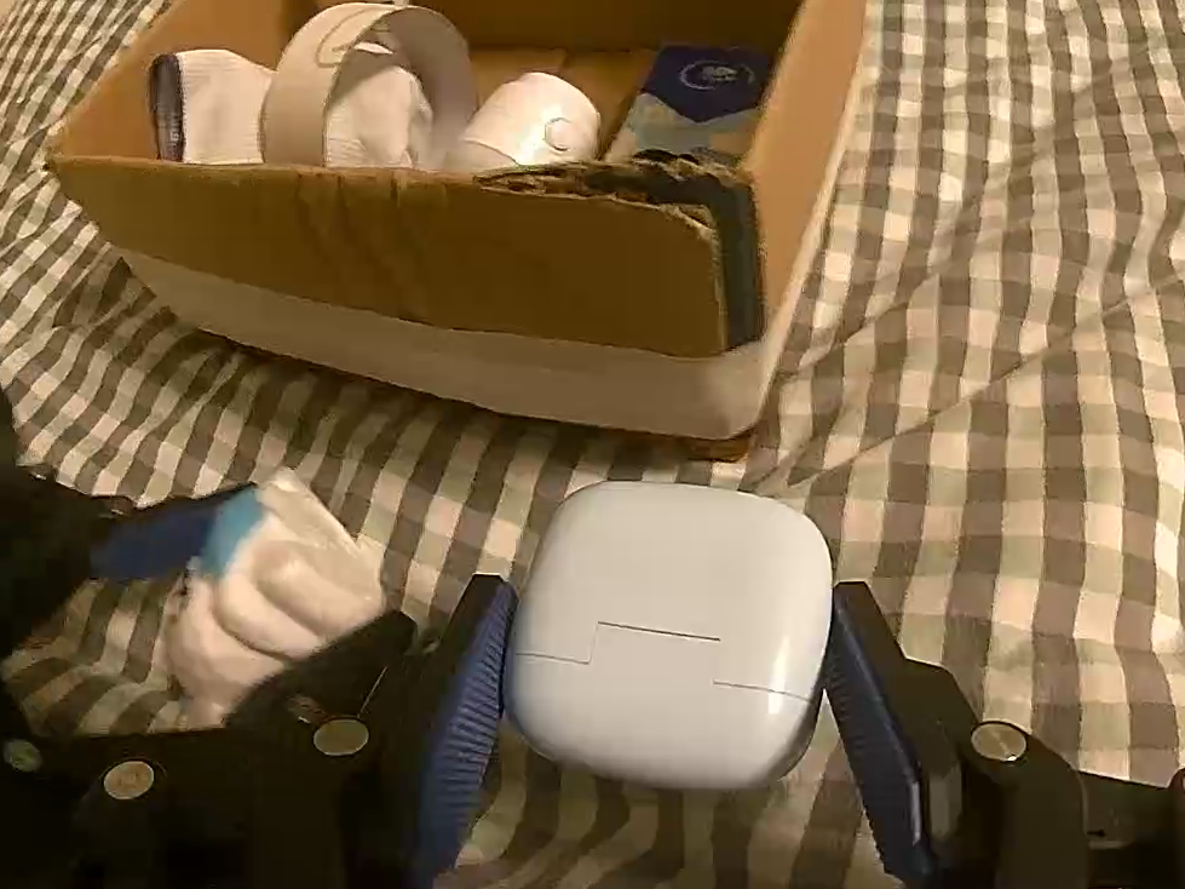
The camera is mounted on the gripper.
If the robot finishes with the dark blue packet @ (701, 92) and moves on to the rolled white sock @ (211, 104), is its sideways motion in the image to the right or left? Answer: left
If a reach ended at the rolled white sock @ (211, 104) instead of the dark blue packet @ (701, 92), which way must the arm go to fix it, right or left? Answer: right
